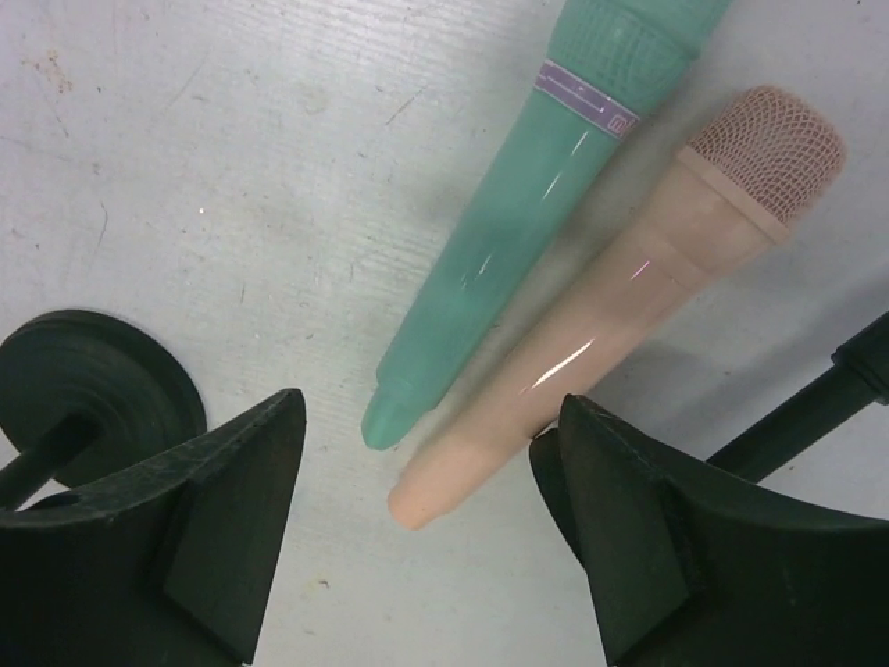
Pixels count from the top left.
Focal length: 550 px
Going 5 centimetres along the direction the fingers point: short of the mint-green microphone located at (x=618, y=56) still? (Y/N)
Y
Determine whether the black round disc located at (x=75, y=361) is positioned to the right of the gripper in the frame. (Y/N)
N
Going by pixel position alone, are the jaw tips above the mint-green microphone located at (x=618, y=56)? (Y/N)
N
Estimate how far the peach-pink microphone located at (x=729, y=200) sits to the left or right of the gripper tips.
right by 0.091 metres
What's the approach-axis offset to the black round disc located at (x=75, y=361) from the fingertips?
roughly 0.075 metres
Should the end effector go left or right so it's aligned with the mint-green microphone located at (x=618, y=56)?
right
